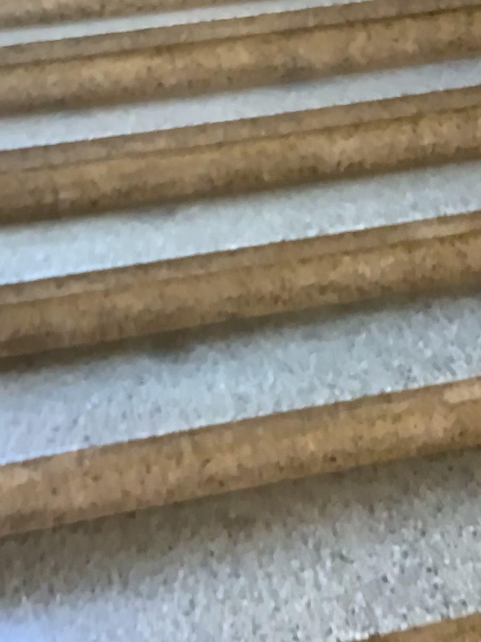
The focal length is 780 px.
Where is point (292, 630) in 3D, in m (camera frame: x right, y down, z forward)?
(0.07, 0.41, 1.08)

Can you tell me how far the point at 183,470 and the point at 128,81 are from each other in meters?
1.02

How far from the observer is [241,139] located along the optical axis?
5.46 ft

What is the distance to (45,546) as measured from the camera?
4.28ft

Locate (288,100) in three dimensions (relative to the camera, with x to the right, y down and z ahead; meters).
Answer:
(0.11, -0.50, 1.75)

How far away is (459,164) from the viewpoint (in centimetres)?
169

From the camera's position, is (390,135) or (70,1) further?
(70,1)

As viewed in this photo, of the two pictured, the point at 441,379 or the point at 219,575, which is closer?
the point at 219,575

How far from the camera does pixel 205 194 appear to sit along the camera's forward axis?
68.1 inches

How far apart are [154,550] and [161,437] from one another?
17cm

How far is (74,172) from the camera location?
5.51ft

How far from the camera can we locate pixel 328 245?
1.48 metres

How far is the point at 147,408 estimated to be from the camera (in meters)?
1.30

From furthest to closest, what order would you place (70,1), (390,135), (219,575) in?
(70,1) → (390,135) → (219,575)

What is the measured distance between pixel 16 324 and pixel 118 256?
9.2 inches

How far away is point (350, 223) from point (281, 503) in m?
0.53

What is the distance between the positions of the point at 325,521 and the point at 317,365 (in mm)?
256

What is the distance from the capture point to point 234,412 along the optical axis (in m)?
1.27

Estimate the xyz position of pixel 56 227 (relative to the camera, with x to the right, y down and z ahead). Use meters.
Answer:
(-0.39, -0.20, 1.67)

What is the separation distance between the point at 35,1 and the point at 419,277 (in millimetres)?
1300

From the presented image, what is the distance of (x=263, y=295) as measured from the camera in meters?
1.53

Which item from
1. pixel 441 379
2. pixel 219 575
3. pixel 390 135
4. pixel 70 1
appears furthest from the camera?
pixel 70 1
